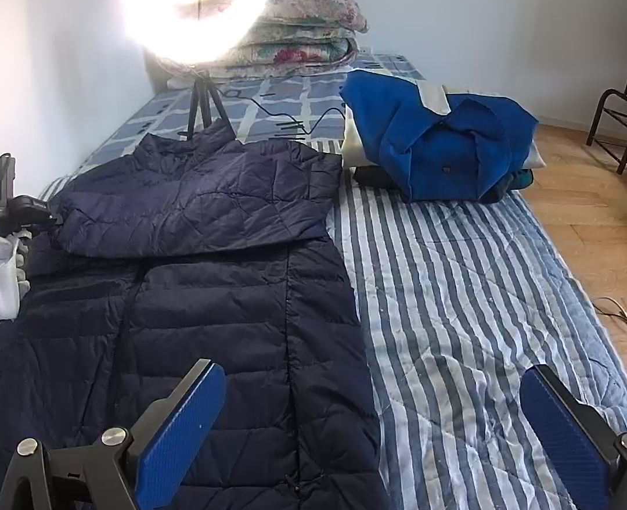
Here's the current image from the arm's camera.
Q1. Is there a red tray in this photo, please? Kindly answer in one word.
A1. No

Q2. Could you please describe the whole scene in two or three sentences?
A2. A dark navy quilted jacket is spread out on a striped cover, with a pile of folded clothes topped by a bright blue garment further back. Behind them are a glowing light on a tripod and a stack of floral bedding against a pale wall. Gripper fingers with blue pads show at the bottom, and a wooden floor is visible on the right.

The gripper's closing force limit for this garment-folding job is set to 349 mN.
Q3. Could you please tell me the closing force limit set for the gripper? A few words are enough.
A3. 349 mN

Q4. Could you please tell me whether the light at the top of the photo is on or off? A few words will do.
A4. Switched on

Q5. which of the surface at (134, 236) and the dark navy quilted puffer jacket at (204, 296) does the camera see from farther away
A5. The surface at (134, 236).

